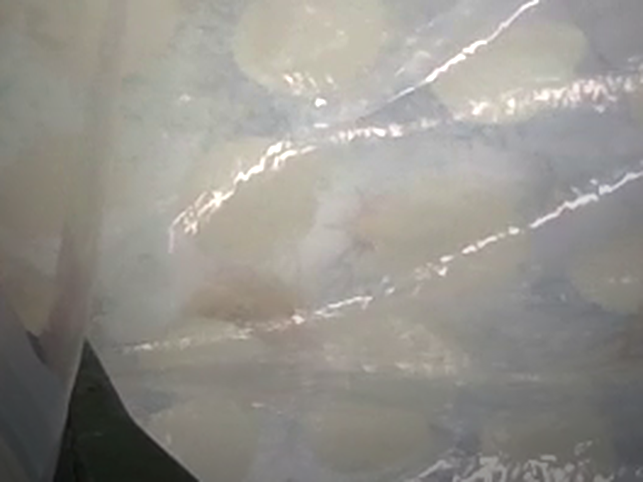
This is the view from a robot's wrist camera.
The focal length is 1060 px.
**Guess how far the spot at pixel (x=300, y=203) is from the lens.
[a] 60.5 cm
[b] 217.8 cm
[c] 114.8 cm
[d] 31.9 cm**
d

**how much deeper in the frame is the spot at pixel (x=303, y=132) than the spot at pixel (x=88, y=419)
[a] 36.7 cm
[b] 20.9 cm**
b

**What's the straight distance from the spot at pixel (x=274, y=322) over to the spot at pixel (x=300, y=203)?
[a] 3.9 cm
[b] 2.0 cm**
a

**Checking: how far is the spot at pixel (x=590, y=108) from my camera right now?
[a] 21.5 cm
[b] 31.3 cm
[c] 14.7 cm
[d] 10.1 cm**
b

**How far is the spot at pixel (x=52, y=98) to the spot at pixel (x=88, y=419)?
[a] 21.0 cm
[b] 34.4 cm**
a

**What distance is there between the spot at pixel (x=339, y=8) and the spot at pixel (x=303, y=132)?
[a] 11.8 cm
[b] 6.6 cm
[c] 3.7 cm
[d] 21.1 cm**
c

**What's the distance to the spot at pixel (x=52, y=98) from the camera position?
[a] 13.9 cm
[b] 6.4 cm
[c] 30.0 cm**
c

